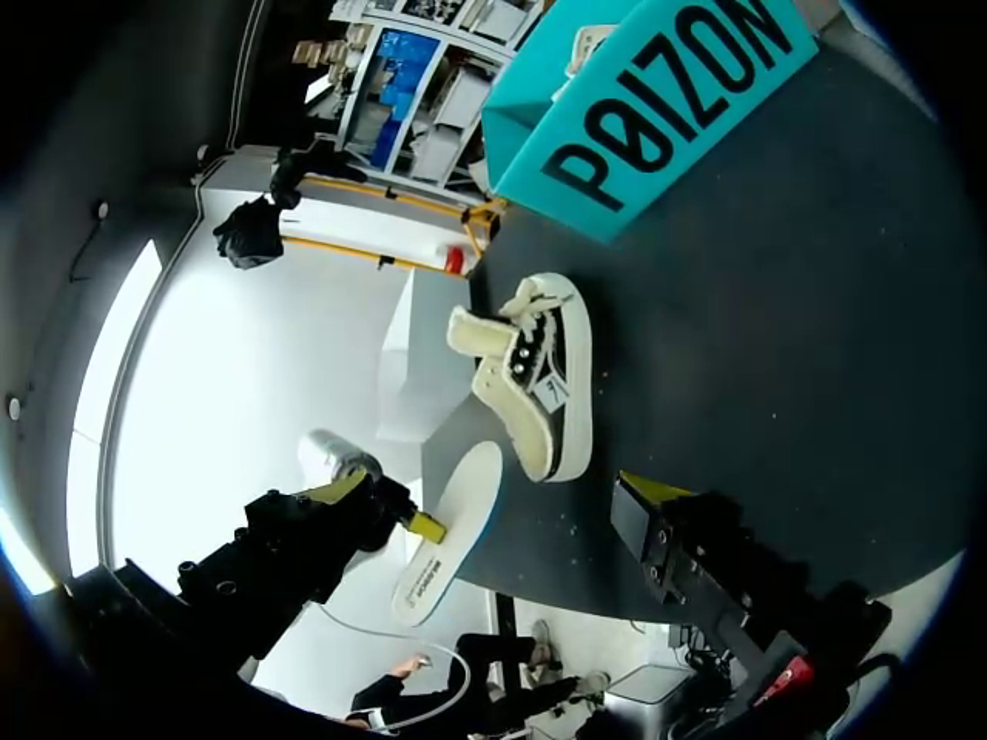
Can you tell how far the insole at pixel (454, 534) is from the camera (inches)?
12.5

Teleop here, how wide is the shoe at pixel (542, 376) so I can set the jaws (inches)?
5.1

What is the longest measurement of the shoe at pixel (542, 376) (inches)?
8.3

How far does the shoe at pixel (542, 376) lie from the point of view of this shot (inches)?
13.4

